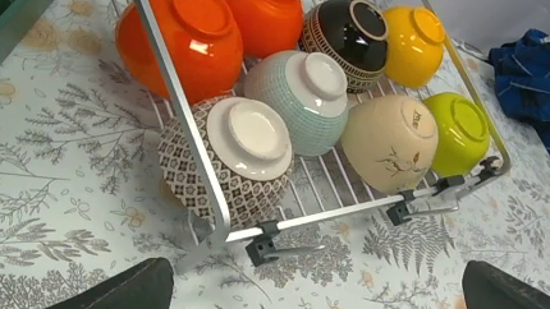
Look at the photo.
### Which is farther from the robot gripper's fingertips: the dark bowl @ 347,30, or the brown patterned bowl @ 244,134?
The dark bowl

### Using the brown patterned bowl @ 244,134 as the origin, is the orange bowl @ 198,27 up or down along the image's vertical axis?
Up

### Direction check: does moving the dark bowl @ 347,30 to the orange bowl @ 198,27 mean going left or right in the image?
Left

